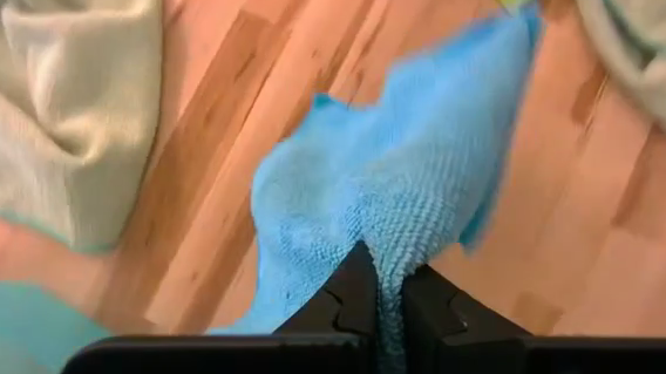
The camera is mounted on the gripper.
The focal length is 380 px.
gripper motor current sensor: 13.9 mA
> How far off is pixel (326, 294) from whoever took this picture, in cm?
7 cm
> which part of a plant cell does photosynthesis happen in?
the chloroplast
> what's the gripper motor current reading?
13.9 mA
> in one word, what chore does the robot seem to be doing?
folding
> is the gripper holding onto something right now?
yes, it is
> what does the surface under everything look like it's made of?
it looks like it's made of wood.
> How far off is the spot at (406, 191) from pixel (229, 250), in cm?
19 cm
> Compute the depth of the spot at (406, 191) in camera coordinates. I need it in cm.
10 cm
